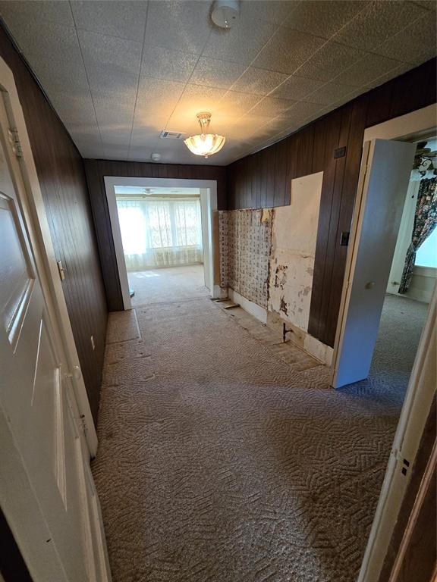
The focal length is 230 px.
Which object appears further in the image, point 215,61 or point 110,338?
point 110,338

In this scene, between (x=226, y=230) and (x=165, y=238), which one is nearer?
(x=226, y=230)

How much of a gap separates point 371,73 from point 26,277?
2187mm

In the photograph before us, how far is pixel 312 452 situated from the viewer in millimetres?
1452

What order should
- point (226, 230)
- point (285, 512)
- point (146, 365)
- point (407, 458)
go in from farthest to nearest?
point (226, 230) → point (146, 365) → point (285, 512) → point (407, 458)

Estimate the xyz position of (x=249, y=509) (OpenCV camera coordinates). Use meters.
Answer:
(0.16, 1.14, 1.17)

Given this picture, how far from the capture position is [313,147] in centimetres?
217

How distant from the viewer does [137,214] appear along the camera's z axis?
638 centimetres

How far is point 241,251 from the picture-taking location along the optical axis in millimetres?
3674

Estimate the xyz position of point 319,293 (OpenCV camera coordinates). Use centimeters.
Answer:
(105, 3, 233)

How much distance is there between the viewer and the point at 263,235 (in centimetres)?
305

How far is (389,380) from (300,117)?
254 centimetres

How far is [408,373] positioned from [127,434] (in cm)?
256

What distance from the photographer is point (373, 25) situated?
1.06 m

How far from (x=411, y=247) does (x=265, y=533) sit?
4932 mm

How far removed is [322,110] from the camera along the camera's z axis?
1.90 m

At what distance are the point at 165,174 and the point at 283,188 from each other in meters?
1.92

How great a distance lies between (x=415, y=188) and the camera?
400 centimetres

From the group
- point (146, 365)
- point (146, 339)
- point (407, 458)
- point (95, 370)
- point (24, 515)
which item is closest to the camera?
point (24, 515)

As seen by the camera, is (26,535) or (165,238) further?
(165,238)

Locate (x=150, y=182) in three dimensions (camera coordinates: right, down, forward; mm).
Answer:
(-1045, -1675, 3469)

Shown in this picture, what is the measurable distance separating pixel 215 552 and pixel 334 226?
234 centimetres

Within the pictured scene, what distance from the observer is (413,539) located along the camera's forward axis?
19.9 inches
